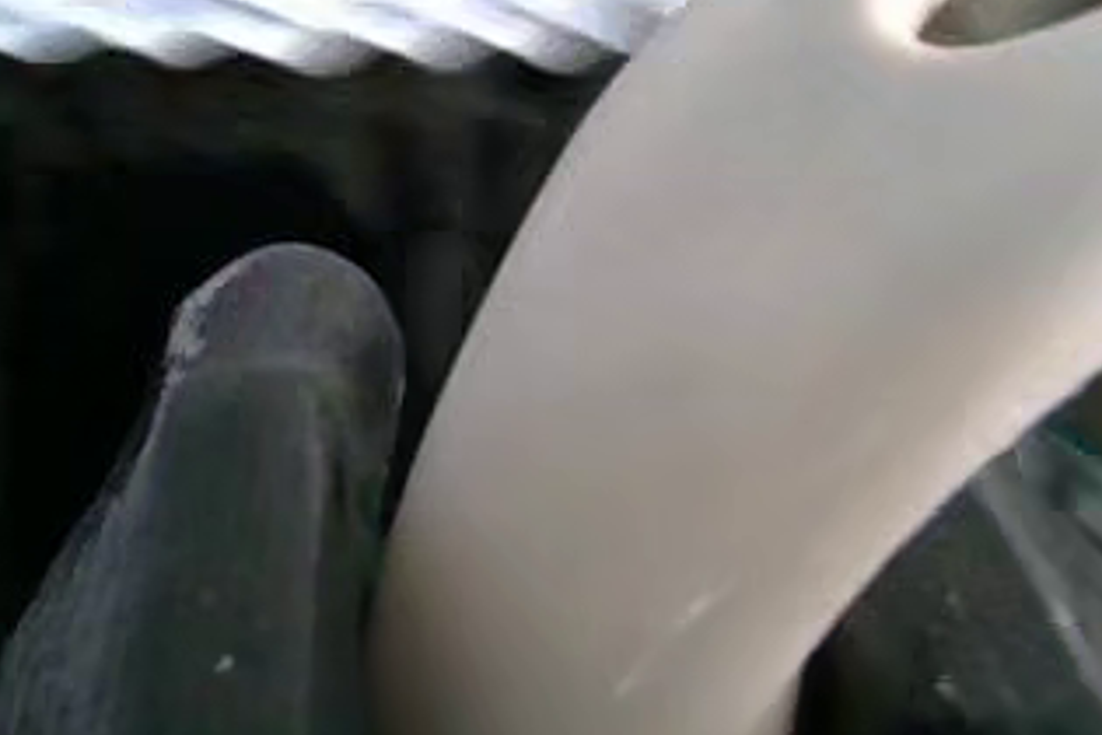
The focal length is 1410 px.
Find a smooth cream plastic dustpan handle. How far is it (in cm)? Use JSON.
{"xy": [711, 323], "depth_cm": 5.9}
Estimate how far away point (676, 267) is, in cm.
6.1
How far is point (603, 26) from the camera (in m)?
0.669
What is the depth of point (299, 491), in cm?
6.3
